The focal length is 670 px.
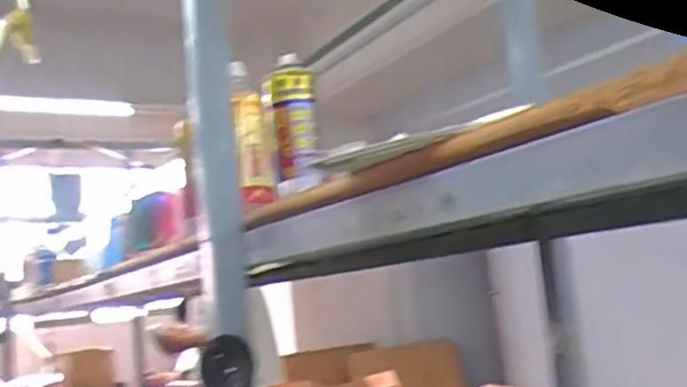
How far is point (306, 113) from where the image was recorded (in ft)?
2.723

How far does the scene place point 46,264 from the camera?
1918 millimetres

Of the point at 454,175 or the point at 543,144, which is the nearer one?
the point at 543,144

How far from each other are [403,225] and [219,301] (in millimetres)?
254

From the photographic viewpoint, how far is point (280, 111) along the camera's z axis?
82.0cm

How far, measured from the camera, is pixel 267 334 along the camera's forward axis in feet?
9.261

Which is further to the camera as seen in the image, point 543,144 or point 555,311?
point 555,311

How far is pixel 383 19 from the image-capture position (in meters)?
1.452

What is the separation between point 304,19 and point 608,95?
1.744m

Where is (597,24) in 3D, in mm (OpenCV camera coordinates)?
(324, -216, 850)

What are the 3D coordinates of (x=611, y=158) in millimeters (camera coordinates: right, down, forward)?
(116, -15, 290)

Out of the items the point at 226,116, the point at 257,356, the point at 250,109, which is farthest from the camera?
the point at 257,356

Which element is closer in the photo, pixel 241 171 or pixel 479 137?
pixel 479 137

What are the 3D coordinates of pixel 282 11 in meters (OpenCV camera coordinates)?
(-0.168, -0.504, 1.842)

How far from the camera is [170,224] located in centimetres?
85.5

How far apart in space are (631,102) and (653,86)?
0.035 feet

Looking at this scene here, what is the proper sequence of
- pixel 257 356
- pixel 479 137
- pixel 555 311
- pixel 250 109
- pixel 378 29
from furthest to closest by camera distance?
pixel 257 356, pixel 378 29, pixel 555 311, pixel 250 109, pixel 479 137

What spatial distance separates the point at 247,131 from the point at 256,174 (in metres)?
0.048

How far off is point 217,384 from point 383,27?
1.067 metres

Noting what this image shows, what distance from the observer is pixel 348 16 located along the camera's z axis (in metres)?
2.059

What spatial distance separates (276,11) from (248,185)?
122.1 cm

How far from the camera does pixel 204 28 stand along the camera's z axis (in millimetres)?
628

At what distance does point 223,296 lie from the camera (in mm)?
608
